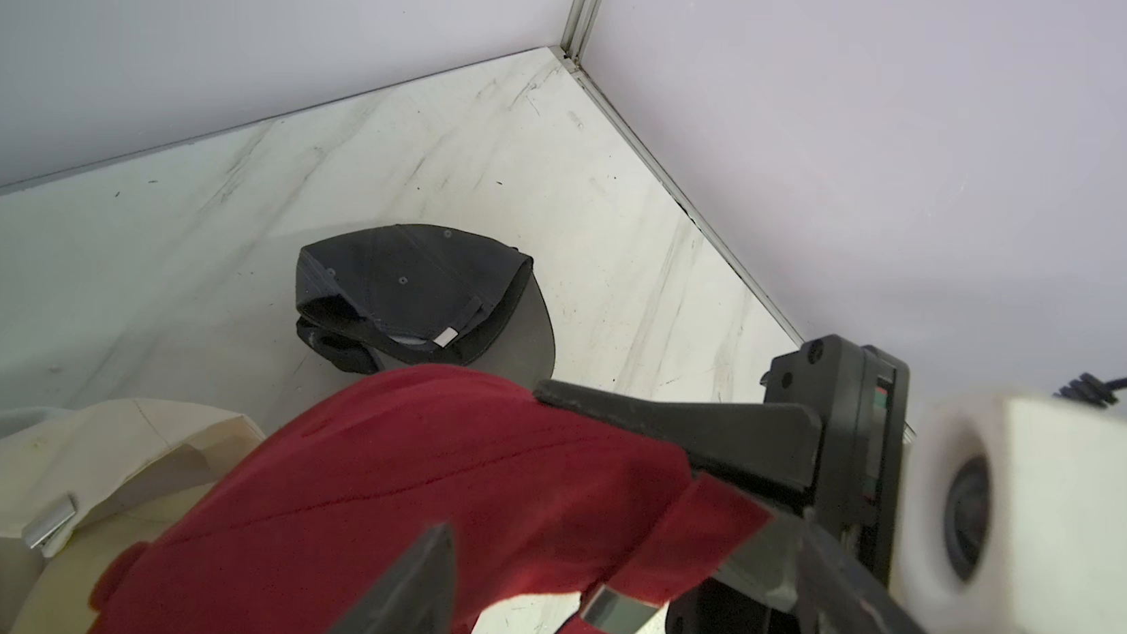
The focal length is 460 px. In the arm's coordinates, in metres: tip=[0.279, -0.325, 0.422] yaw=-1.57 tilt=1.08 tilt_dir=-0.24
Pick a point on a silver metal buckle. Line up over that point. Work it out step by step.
Silver metal buckle: pixel (617, 609)
Spot straight below the gripper: (587, 562)
Gap right in the picture ~ 0.012 m
Gap up in the picture ~ -0.010 m
Picture right, in the arm's axes = (cos(yaw), sin(yaw)) = (cos(-1.57), sin(-1.57)) = (0.001, -1.000)
Picture up, in the arm's axes = (-sin(yaw), cos(yaw)) = (1.000, 0.001)
Move = gap right * picture right + gap up * picture up = 0.012 * (0.001, -1.000) + (-0.010) * (1.000, 0.001) = (-0.010, -0.012) m
Goal = tip + move = (0.279, -0.325) + (-0.010, -0.012) = (0.269, -0.337) m
Distance to move = sqrt((-0.010)**2 + (-0.012)**2) = 0.016 m
Lined up already (within 0.02 m)? 0.016 < 0.02, so yes
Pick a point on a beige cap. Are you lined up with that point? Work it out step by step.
Beige cap: pixel (93, 491)
Spot straight below the gripper: (587, 562)
Gap right in the picture ~ -0.210 m
Gap up in the picture ~ 0.041 m
Picture right, in the arm's axes = (cos(yaw), sin(yaw)) = (cos(-1.57), sin(-1.57)) = (0.001, -1.000)
Picture up, in the arm's axes = (-sin(yaw), cos(yaw)) = (1.000, 0.001)
Move = gap right * picture right + gap up * picture up = -0.210 * (0.001, -1.000) + 0.041 * (1.000, 0.001) = (0.041, 0.210) m
Goal = tip + move = (0.279, -0.325) + (0.041, 0.210) = (0.320, -0.115) m
Distance to move = sqrt(0.041**2 + 0.210**2) = 0.214 m
Lined up (within 0.02 m)? 0.214 >= 0.02, so no
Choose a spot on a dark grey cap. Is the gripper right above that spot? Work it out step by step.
Dark grey cap: pixel (413, 292)
Spot straight below the gripper: (587, 562)
Gap right in the picture ~ -0.088 m
Gap up in the picture ~ 0.249 m
Picture right, in the arm's axes = (cos(yaw), sin(yaw)) = (cos(-1.57), sin(-1.57)) = (0.001, -1.000)
Picture up, in the arm's axes = (-sin(yaw), cos(yaw)) = (1.000, 0.001)
Move = gap right * picture right + gap up * picture up = -0.088 * (0.001, -1.000) + 0.249 * (1.000, 0.001) = (0.249, 0.088) m
Goal = tip + move = (0.279, -0.325) + (0.249, 0.088) = (0.528, -0.237) m
Distance to move = sqrt(0.249**2 + 0.088**2) = 0.264 m
Lined up (within 0.02 m)? 0.264 >= 0.02, so no
